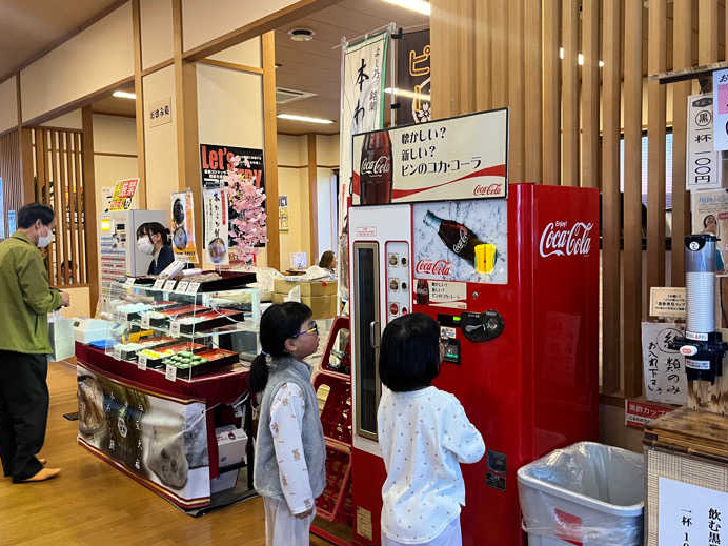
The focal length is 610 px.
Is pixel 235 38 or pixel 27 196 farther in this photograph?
pixel 27 196

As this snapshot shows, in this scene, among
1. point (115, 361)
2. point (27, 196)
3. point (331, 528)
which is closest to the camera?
point (331, 528)

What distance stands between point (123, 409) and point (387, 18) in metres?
4.26

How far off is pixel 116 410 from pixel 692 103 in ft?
11.5

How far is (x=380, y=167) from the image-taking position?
2.45 metres

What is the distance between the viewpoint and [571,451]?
2.11 metres

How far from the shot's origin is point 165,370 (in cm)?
343

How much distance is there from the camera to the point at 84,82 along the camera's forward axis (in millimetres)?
6534

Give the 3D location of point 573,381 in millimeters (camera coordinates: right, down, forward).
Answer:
(757, 391, 2213)

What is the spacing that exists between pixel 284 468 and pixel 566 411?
40.0 inches

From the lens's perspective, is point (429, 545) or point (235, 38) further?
point (235, 38)

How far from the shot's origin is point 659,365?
2.23 metres

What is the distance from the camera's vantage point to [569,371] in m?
2.19

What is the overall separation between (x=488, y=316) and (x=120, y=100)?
28.1ft

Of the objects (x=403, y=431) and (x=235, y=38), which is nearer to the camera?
(x=403, y=431)

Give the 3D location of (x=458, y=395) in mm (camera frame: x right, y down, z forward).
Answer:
(340, 440, 2219)

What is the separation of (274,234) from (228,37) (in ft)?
5.43

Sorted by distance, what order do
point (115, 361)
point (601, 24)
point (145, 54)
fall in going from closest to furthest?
1. point (601, 24)
2. point (115, 361)
3. point (145, 54)

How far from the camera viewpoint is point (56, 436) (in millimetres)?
4737

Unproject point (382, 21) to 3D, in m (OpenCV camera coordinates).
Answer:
(0.18, -2.48, 6.02)

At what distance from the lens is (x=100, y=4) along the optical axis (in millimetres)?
5936

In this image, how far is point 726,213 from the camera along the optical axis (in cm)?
207

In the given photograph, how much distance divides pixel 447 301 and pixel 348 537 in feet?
4.98
